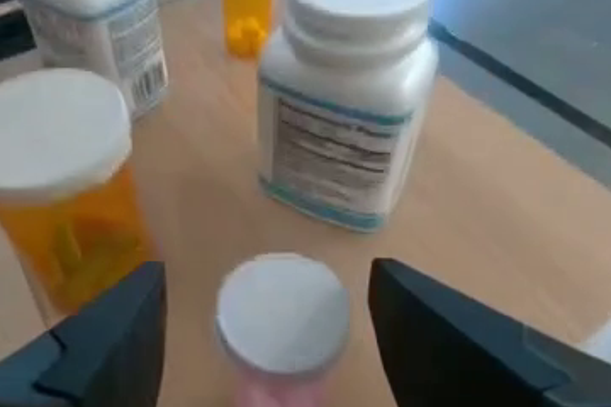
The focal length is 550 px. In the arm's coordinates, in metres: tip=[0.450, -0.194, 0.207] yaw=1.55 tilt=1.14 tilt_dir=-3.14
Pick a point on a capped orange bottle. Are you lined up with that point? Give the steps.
Capped orange bottle: at (60, 195)
Spot straight below the gripper: (278, 284)
Offset right in the image ≈ -0.050 m
Offset up in the image ≈ 0.026 m
Image right, in the arm's axes = (cos(yaw), sin(yaw)) = (cos(1.55), sin(1.55)) = (0.021, 1.000)
Image up, in the arm's axes = (-sin(yaw), cos(yaw)) = (-1.000, 0.021)
Move = offset right · image right + offset up · image up = -0.050 · (0.021, 1.000) + 0.026 · (-1.000, 0.021) = (-0.027, -0.049) m
Goal = tip + move = (0.450, -0.194) + (-0.027, -0.049) = (0.423, -0.243) m
Length of the move = √((-0.027)² + (-0.049)²) = 0.056 m
Lined up (within 0.02 m)? 0.056 ≥ 0.02, so no
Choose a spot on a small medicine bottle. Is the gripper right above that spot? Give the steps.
Small medicine bottle: at (277, 348)
Spot straight below the gripper: (278, 284)
Offset right in the image ≈ -0.002 m
Offset up in the image ≈ -0.013 m
Image right, in the arm's axes = (cos(yaw), sin(yaw)) = (cos(1.55), sin(1.55)) = (0.021, 1.000)
Image up, in the arm's axes = (-sin(yaw), cos(yaw)) = (-1.000, 0.021)
Move = offset right · image right + offset up · image up = -0.002 · (0.021, 1.000) + (-0.013) · (-1.000, 0.021) = (0.013, -0.002) m
Goal = tip + move = (0.450, -0.194) + (0.013, -0.002) = (0.463, -0.196) m
Length of the move = √(0.013² + (-0.002)²) = 0.013 m
Lined up (within 0.02 m)? 0.013 < 0.02, so yes
